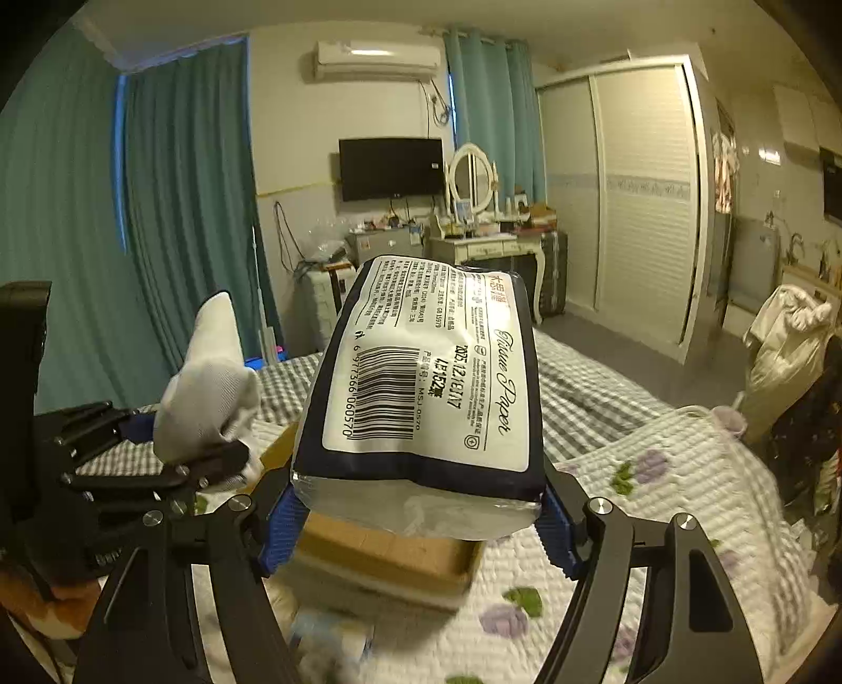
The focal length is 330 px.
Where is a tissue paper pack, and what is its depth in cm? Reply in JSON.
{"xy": [431, 379], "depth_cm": 9.0}
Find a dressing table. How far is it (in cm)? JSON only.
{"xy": [489, 247], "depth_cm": 198.9}
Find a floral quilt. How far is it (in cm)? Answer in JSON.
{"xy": [673, 505], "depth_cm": 22.5}
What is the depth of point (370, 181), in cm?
186.5
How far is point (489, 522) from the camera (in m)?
0.087
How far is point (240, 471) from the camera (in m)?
0.145
